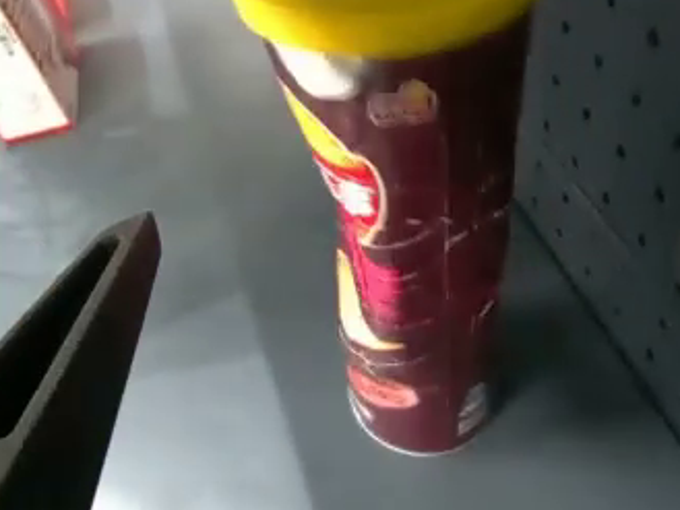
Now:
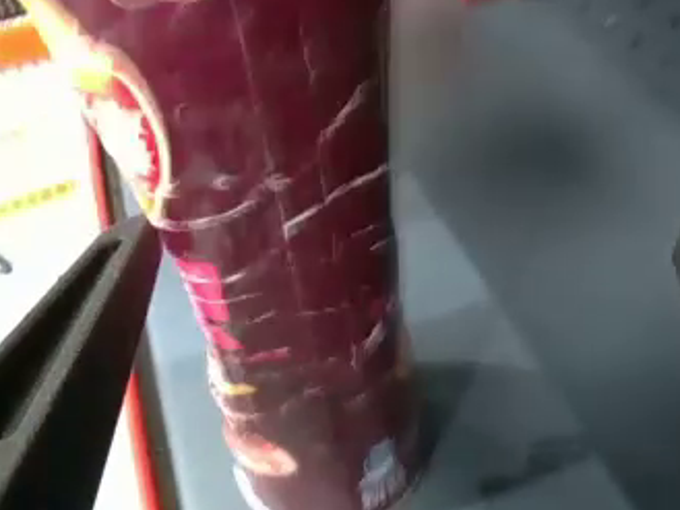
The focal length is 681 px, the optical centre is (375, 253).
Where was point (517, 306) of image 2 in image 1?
[296, 413]
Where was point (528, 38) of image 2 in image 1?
hidden
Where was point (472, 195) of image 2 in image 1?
[286, 290]
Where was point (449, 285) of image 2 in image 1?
[242, 390]
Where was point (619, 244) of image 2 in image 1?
hidden
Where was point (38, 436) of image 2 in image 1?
on the gripper
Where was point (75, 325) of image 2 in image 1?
on the gripper
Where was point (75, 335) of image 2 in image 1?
on the gripper
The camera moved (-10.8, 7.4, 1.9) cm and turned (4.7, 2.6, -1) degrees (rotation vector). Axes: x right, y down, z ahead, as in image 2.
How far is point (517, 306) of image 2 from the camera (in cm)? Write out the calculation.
Match in image 1: (296, 413)
Lens distortion: small
Without the rotation = (296, 413) rotated by (-4.7, -2.6, 1) degrees = (259, 473)
Parallax in x = 259 - 517 = -258 px
Pixels from centre = 259 - 375 = -116 px
Depth = (focal length * move right - pixels from centre * move ahead) / parallax = (681 * (-10.8) - (-116) * 1.9) / (-258) = (-7354.8 - (-220.4)) / (-258) = -7134.4 / (-258) = 27.7 cm
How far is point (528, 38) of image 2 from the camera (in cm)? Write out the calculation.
Match in image 1: hidden, so can't triangulate
Depth by eye: about 42.1 cm
